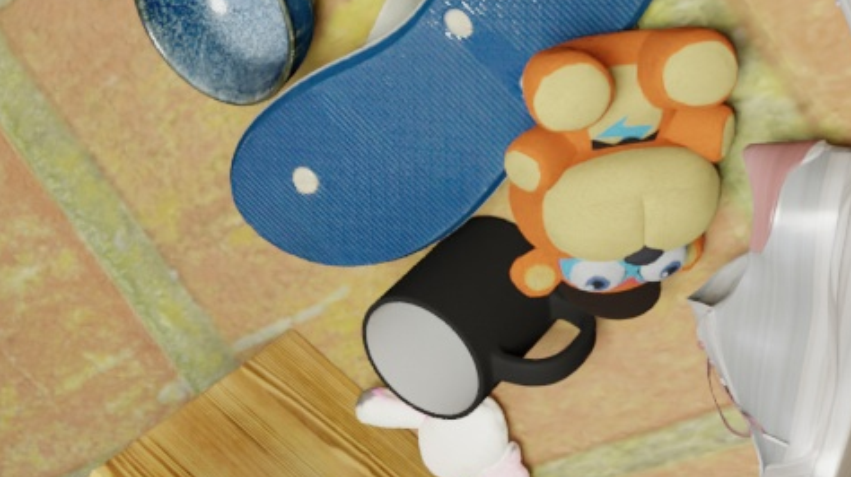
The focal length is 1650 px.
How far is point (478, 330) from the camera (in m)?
0.86
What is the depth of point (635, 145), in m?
0.74
